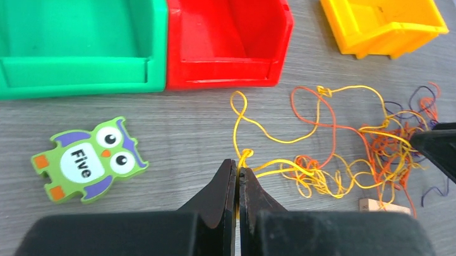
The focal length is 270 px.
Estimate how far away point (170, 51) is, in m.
0.218
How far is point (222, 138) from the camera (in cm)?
27.7
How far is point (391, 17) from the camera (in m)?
0.473
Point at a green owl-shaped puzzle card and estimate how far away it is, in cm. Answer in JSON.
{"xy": [93, 158], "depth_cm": 20.4}
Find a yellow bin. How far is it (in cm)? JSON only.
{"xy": [390, 32], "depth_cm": 35.2}
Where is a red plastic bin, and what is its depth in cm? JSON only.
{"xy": [231, 23], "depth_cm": 32.8}
